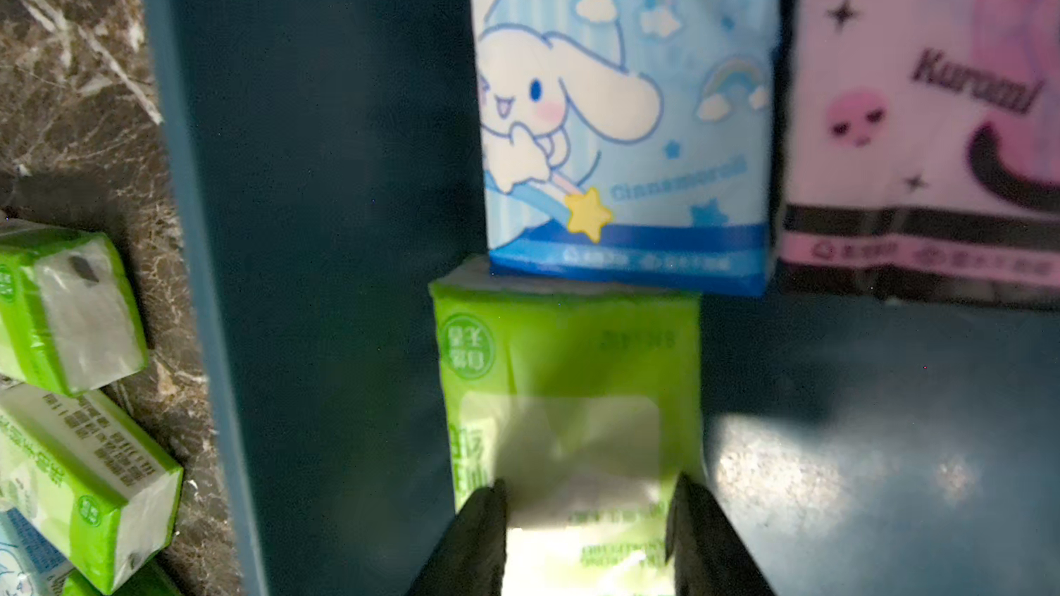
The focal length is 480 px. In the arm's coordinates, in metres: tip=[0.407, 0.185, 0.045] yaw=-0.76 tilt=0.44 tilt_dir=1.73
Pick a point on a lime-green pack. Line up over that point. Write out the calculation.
Lime-green pack: pixel (564, 372)
Spot straight below the gripper: (586, 504)
Offset right in the picture ~ -0.001 m
Offset up in the picture ~ 0.029 m
Picture right, in the arm's axes = (cos(yaw), sin(yaw)) = (cos(-0.76), sin(-0.76)) = (0.725, -0.689)
Picture up, in the arm's axes = (-sin(yaw), cos(yaw)) = (0.689, 0.725)
Move = offset right * picture right + offset up * picture up = -0.001 * (0.725, -0.689) + 0.029 * (0.689, 0.725) = (0.019, 0.022) m
Target = tip + move = (0.407, 0.185) + (0.019, 0.022) = (0.426, 0.207) m
Length of the move = sqrt(0.019**2 + 0.022**2) = 0.029 m
Lined up to begin with (within 0.02 m)? 0.029 >= 0.02, so no
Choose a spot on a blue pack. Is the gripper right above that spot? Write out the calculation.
Blue pack: pixel (615, 56)
Spot straight below the gripper: (586, 504)
Offset right in the picture ~ 0.006 m
Offset up in the picture ~ 0.079 m
Picture right, in the arm's axes = (cos(yaw), sin(yaw)) = (cos(-0.76), sin(-0.76)) = (0.725, -0.689)
Picture up, in the arm's axes = (-sin(yaw), cos(yaw)) = (0.689, 0.725)
Move = offset right * picture right + offset up * picture up = 0.006 * (0.725, -0.689) + 0.079 * (0.689, 0.725) = (0.059, 0.053) m
Target = tip + move = (0.407, 0.185) + (0.059, 0.053) = (0.466, 0.238) m
Length of the move = sqrt(0.059**2 + 0.053**2) = 0.079 m
Lined up (within 0.02 m)? 0.079 >= 0.02, so no
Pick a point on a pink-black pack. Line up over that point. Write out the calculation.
Pink-black pack: pixel (1012, 56)
Spot straight below the gripper: (586, 504)
Offset right in the picture ~ 0.056 m
Offset up in the picture ~ 0.077 m
Picture right, in the arm's axes = (cos(yaw), sin(yaw)) = (cos(-0.76), sin(-0.76)) = (0.725, -0.689)
Picture up, in the arm's axes = (-sin(yaw), cos(yaw)) = (0.689, 0.725)
Move = offset right * picture right + offset up * picture up = 0.056 * (0.725, -0.689) + 0.077 * (0.689, 0.725) = (0.094, 0.017) m
Target = tip + move = (0.407, 0.185) + (0.094, 0.017) = (0.501, 0.202) m
Length of the move = sqrt(0.094**2 + 0.017**2) = 0.096 m
Lined up to begin with (within 0.02 m)? 0.096 >= 0.02, so no
